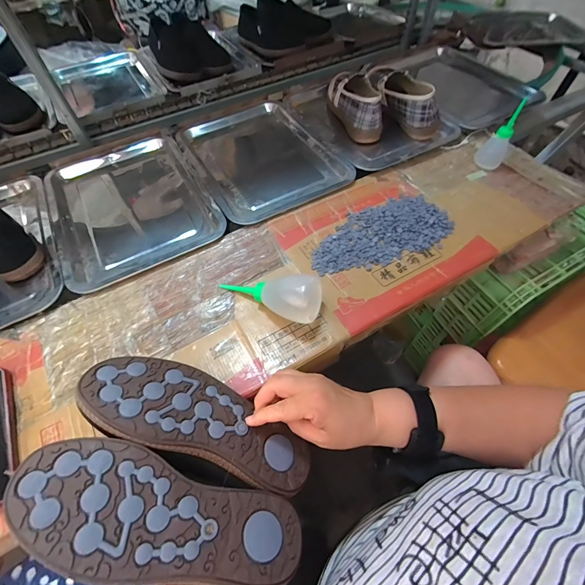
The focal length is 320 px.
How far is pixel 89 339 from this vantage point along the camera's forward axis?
0.444m

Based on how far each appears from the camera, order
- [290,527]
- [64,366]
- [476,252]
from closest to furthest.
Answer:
[290,527], [64,366], [476,252]

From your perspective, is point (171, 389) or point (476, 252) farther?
point (476, 252)

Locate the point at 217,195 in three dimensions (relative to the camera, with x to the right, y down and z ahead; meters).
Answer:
(-0.141, -0.183, 0.591)

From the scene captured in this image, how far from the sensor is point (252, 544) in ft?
0.947

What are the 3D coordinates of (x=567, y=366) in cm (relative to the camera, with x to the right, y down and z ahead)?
(53.7, 14.5, 61.6)

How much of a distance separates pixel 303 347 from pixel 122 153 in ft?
1.970

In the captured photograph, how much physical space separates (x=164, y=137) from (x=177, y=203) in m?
0.219

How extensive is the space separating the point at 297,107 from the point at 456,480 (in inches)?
32.22

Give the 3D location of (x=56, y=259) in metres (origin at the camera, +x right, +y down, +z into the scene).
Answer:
(-0.386, -0.054, 0.516)

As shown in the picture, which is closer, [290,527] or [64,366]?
[290,527]

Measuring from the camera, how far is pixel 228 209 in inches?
22.33

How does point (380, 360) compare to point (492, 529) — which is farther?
point (380, 360)

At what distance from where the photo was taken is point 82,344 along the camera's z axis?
17.32 inches

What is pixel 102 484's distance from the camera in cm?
27.6

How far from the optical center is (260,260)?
512 mm

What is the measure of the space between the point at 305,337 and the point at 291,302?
0.184ft

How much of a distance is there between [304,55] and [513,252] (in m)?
0.805

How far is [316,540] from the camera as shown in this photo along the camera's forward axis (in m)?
0.528

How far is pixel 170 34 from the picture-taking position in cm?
90.1

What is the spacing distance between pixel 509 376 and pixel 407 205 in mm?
395

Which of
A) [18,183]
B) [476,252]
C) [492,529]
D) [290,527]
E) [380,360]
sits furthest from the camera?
[380,360]

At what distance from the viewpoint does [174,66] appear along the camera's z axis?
861 mm
